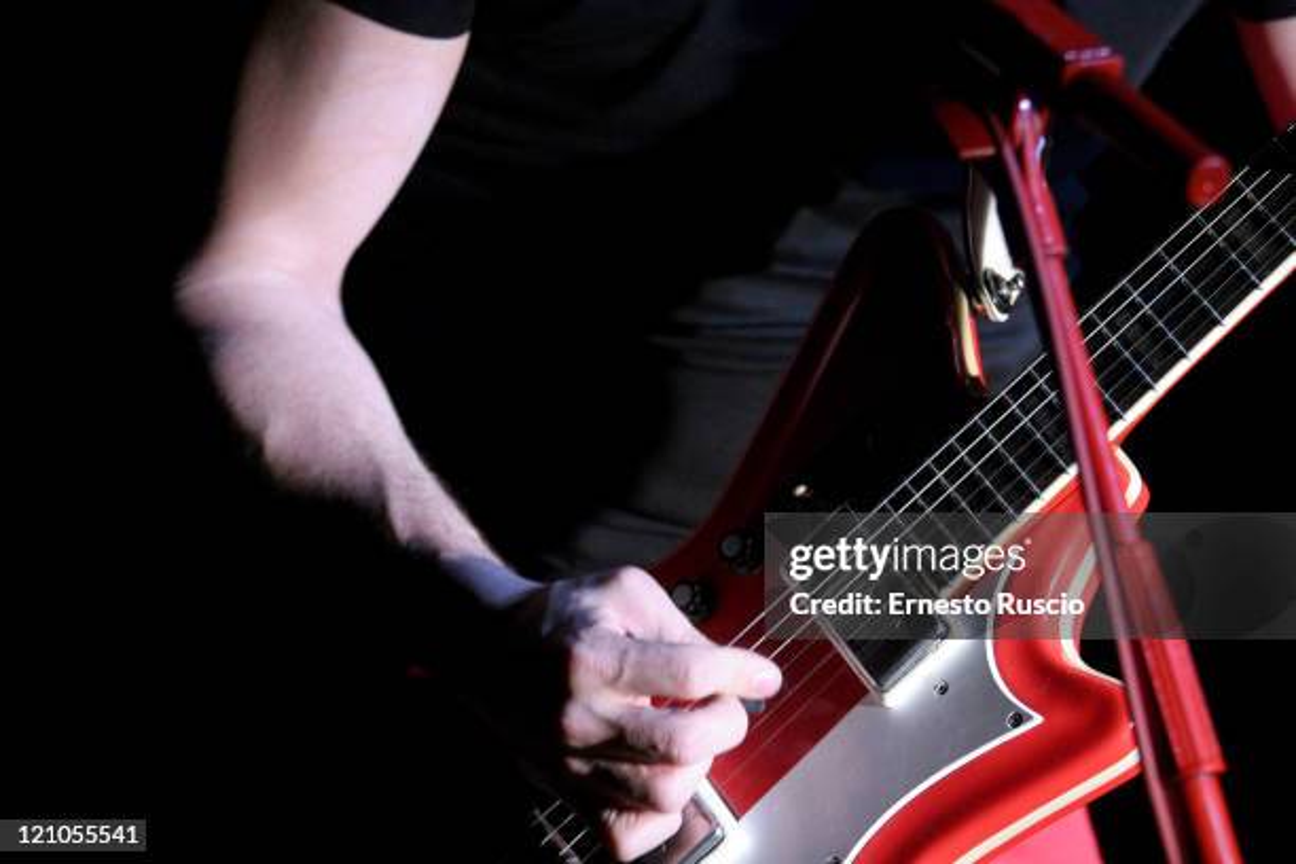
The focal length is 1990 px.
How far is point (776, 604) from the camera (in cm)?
93.8
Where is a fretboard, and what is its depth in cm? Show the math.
Position in the image: (1125, 348)
Edge pixels: (879, 509), (1294, 191)
Span in the image = sqrt((1294 - 879)**2 + (509 - 191)**2) = 523 px
True span ~ 25.0 cm
Depth = focal length * true span / span in the image = 1990 * 25.0 / 523 = 95.1 cm
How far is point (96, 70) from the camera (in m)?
1.252
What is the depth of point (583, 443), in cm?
110.1
